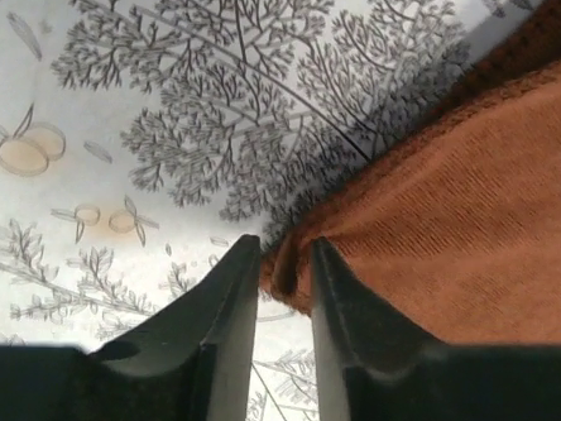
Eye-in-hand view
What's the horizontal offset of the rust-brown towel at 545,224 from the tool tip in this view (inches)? right: 3.5 inches
